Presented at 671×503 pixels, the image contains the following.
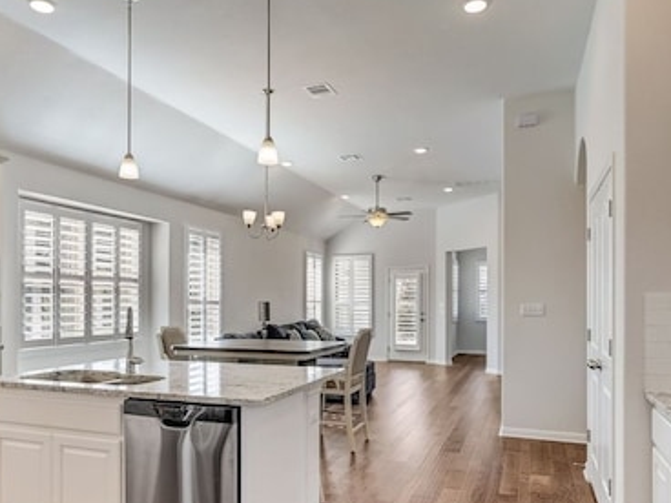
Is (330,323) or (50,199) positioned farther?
(330,323)

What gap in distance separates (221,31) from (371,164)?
419 cm

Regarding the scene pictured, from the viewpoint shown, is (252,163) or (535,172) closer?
(535,172)

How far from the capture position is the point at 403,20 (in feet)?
12.6

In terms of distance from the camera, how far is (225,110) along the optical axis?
5.59 m

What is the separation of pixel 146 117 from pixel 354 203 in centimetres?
612

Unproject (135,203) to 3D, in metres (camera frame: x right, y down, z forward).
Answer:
(-2.35, -0.55, 6.60)

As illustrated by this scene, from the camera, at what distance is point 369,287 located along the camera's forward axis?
12.3m

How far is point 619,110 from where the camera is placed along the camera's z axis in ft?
9.43

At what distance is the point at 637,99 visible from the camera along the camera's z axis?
8.90 feet

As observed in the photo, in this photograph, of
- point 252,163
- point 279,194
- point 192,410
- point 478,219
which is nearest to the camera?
point 192,410

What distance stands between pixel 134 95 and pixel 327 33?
1993 mm

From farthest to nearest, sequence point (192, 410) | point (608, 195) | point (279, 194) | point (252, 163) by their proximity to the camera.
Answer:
1. point (279, 194)
2. point (252, 163)
3. point (608, 195)
4. point (192, 410)

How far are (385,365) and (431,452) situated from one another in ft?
20.9

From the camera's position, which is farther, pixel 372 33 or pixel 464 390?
pixel 464 390

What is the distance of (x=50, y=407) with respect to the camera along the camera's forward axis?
2.69 metres

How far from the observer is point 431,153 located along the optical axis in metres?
7.30

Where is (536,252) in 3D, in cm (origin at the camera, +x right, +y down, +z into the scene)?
(180, 3, 524)

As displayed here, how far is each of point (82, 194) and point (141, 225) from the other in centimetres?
138

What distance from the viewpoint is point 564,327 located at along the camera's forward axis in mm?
5142

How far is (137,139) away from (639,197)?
457 cm

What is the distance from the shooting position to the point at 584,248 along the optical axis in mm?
5149

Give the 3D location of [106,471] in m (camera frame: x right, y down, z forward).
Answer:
(-1.09, 1.05, 2.58)
